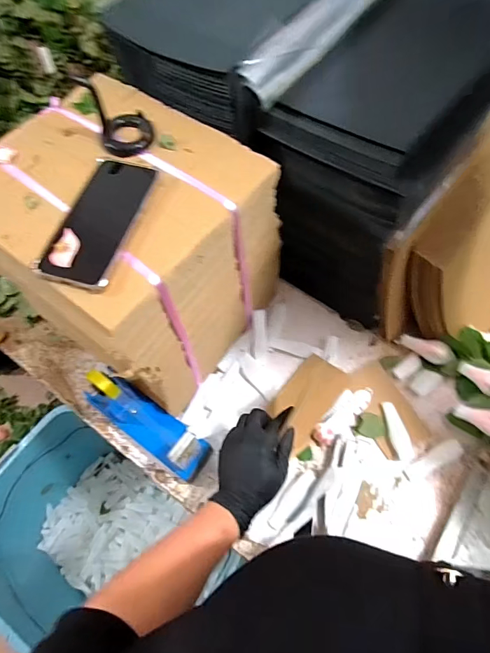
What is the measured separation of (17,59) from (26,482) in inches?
44.31

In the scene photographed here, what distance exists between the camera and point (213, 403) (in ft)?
2.090

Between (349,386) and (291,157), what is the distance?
1.160 ft

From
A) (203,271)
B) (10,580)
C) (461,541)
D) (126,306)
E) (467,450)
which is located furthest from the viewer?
(10,580)

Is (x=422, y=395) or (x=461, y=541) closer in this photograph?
(x=461, y=541)

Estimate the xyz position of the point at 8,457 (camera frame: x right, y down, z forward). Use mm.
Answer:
(-631, 351, 1079)

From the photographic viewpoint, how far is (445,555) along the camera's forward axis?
519 millimetres

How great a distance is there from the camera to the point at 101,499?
51.91 inches

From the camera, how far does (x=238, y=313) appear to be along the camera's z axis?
0.620 m

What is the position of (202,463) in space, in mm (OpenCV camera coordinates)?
(-61, 196, 578)

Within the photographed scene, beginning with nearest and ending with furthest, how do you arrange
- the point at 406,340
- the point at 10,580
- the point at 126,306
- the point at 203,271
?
1. the point at 126,306
2. the point at 203,271
3. the point at 406,340
4. the point at 10,580

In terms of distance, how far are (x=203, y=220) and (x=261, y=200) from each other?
88 millimetres

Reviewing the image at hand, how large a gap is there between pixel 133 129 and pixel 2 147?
0.161 meters

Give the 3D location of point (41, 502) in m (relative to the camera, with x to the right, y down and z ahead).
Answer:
(-0.625, 0.539, 1.239)

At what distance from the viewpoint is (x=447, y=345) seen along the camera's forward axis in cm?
63.5

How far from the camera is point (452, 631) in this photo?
0.684 ft

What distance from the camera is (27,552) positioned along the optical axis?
3.981ft

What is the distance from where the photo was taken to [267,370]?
661 mm

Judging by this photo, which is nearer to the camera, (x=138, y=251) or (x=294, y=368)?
(x=138, y=251)

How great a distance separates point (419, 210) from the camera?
0.527 m

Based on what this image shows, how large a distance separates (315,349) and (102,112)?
0.449 meters

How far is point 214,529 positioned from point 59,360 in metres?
0.420

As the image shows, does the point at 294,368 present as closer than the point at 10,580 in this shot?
Yes
